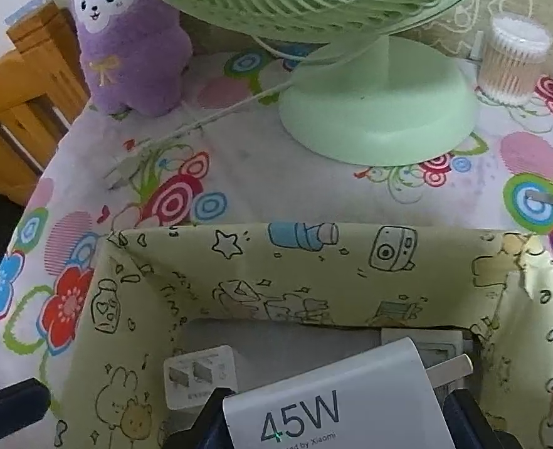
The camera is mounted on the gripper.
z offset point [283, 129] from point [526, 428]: 220mm
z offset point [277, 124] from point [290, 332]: 111mm
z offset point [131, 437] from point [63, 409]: 29mm
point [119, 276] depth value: 170mm
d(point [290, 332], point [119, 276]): 103mm
